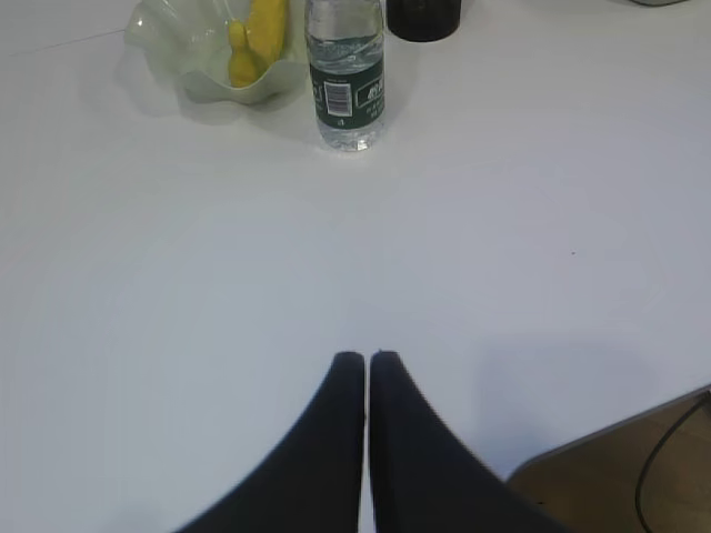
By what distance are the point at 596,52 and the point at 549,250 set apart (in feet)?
0.86

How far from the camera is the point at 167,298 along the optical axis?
0.40 meters

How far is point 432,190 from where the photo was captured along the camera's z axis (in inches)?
17.79

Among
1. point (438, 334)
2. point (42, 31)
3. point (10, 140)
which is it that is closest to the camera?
point (438, 334)

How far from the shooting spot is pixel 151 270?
1.375ft

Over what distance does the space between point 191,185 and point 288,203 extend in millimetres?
89

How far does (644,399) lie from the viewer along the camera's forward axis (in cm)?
33.9

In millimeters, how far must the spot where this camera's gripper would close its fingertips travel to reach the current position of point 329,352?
253

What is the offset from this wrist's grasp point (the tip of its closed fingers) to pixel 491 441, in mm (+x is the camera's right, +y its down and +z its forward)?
(79, 84, 209)

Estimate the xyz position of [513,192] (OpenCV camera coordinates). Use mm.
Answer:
(128, -45, 445)

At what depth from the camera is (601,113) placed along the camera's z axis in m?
0.50

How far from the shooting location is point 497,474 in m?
0.32

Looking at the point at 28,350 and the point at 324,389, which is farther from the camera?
the point at 28,350

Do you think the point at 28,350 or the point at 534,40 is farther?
the point at 534,40

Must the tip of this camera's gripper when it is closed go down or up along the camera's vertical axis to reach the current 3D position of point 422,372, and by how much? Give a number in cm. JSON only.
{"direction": "down", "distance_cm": 4.9}

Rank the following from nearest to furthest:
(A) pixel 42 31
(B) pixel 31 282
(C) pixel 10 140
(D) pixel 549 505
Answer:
(D) pixel 549 505, (B) pixel 31 282, (C) pixel 10 140, (A) pixel 42 31

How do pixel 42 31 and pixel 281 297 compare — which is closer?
pixel 281 297

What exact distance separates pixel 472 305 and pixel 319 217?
0.14 m

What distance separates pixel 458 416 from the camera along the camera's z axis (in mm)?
339

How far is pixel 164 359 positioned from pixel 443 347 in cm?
18.9

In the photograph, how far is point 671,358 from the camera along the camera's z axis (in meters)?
0.35

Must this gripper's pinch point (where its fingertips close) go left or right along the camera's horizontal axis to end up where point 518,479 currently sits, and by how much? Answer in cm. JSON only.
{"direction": "right", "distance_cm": 9.1}

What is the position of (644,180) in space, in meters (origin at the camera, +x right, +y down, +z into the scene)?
(0.234, -0.055, 0.446)

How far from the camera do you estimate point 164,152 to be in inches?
19.59

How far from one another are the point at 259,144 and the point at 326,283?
16.6cm

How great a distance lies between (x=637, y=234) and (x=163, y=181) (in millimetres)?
385

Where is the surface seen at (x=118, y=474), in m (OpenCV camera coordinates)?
(-0.142, 0.136, 0.331)
